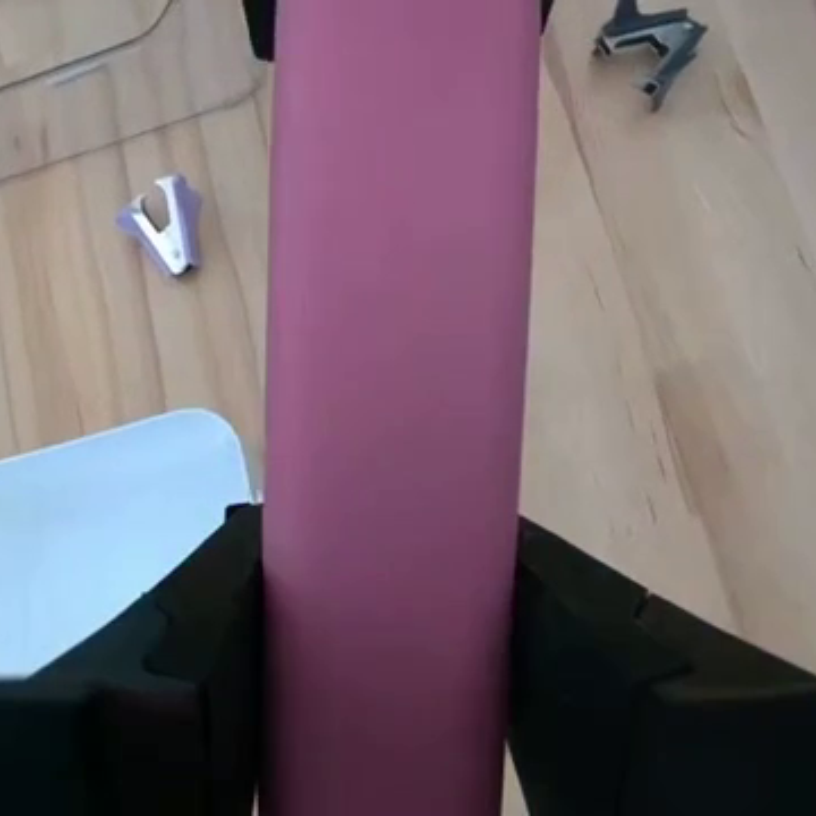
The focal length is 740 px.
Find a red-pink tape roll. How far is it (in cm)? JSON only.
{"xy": [406, 71], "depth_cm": 8.5}
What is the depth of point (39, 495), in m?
0.393
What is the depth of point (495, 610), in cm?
8.3
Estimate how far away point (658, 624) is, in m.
0.068
